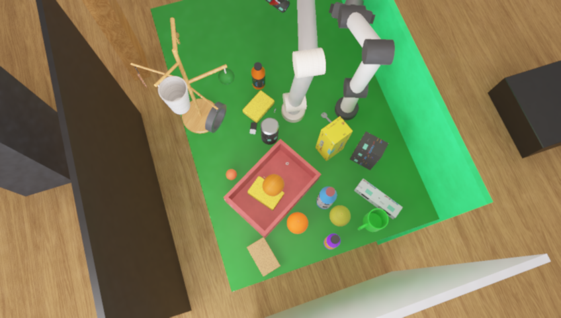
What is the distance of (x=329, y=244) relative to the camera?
139.4 cm

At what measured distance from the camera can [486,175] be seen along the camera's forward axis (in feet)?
8.344

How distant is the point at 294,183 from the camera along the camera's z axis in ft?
5.060

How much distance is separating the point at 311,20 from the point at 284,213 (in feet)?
2.132

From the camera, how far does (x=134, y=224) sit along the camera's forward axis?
1676 millimetres

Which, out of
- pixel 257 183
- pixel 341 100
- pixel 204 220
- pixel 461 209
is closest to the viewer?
pixel 461 209

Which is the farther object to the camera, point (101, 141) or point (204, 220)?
point (204, 220)

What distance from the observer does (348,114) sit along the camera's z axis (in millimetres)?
1598

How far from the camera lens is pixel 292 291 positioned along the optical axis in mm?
2312

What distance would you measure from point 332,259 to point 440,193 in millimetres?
1062

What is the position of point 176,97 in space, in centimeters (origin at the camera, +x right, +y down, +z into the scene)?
(-32.5, -19.2, 128.3)

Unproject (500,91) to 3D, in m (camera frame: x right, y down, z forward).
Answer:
(1.393, -0.429, 2.584)

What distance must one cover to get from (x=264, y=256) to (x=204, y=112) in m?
0.604

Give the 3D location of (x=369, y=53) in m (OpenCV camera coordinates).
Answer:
(0.244, -0.289, 1.118)

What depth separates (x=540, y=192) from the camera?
252.0 centimetres

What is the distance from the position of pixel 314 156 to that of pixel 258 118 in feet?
0.863

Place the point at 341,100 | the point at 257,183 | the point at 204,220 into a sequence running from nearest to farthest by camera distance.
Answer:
1. the point at 257,183
2. the point at 341,100
3. the point at 204,220

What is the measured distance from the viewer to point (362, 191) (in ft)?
4.944

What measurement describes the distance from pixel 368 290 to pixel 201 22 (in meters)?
1.338

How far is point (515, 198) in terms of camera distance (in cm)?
250.5

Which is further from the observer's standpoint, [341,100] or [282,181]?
[341,100]

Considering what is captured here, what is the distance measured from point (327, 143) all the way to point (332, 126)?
0.217ft

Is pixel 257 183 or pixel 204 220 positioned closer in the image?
pixel 257 183
